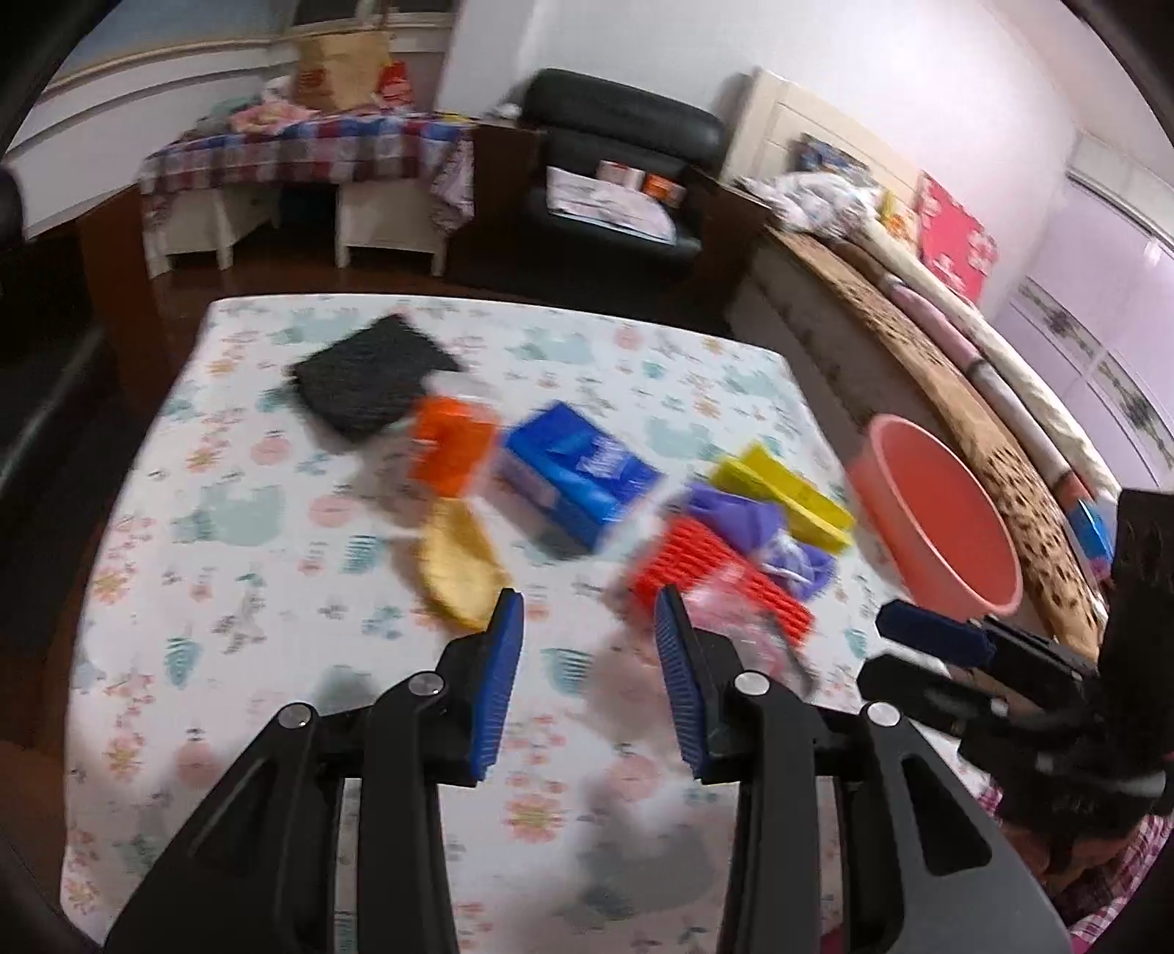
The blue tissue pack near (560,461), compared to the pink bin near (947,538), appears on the left side in the image.
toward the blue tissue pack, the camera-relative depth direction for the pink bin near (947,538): closer
